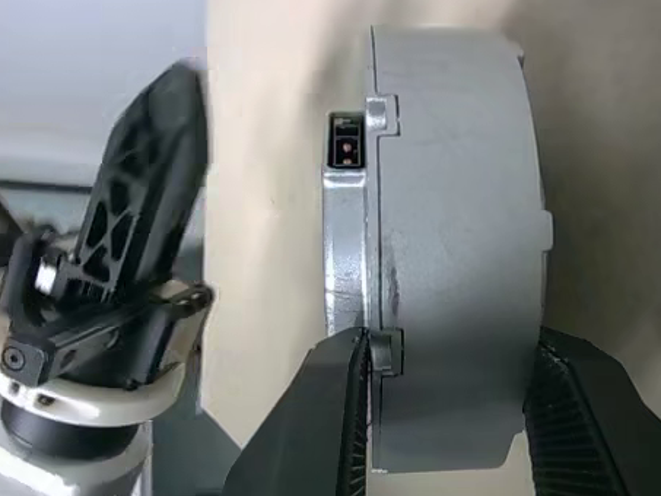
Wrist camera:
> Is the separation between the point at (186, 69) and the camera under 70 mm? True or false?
false
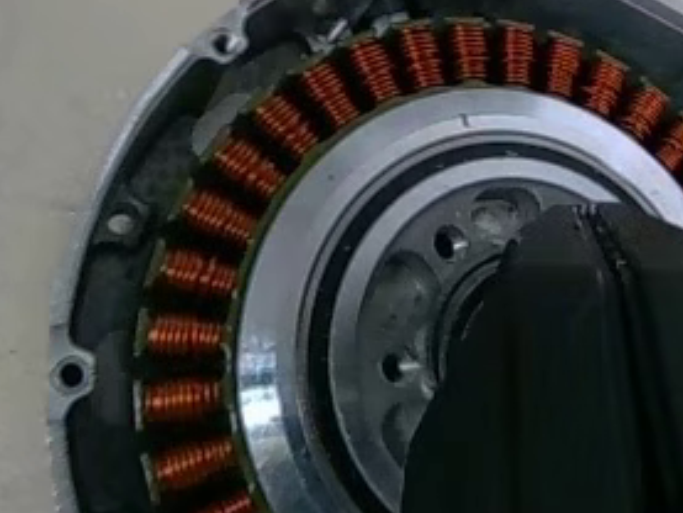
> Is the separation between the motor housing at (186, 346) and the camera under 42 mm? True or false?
false
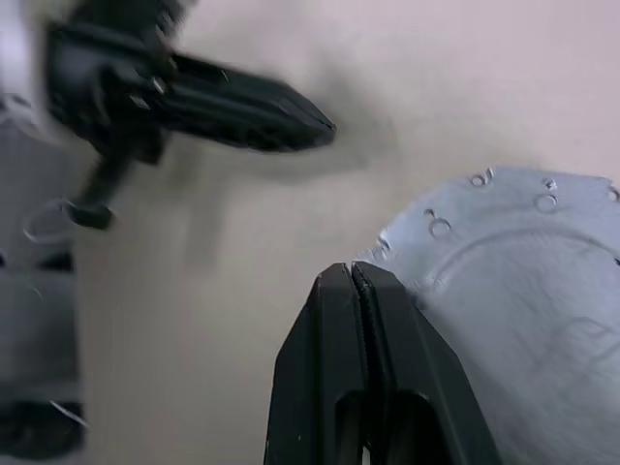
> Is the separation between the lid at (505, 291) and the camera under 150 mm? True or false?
true
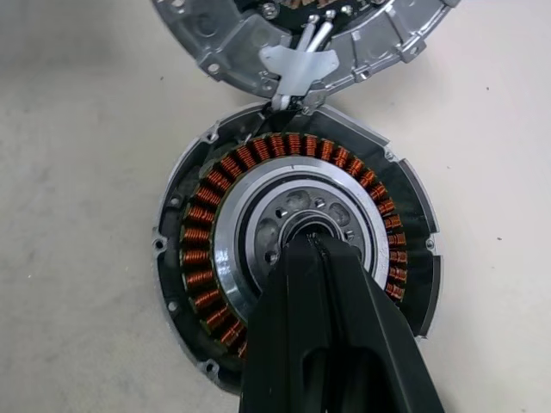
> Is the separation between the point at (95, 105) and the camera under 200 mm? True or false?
true
